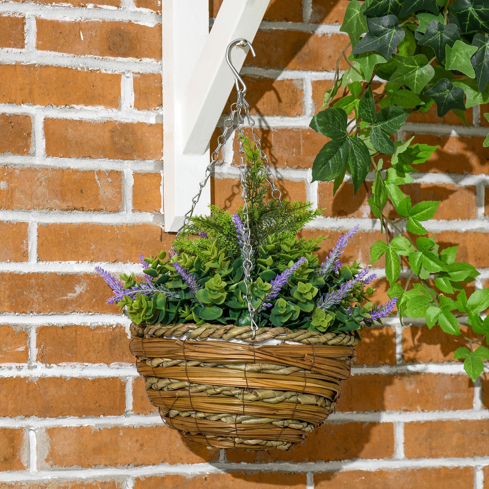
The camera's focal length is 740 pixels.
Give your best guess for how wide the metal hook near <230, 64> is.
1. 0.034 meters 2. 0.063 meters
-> 1
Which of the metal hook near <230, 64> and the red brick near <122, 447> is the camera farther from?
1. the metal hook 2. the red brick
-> 2
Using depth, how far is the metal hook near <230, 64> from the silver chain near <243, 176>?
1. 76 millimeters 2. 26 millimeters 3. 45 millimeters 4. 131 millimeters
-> 4
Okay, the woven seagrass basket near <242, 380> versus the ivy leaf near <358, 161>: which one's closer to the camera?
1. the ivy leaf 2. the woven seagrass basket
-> 2
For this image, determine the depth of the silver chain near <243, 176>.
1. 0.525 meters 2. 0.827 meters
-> 2
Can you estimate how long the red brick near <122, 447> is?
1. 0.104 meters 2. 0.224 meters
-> 2
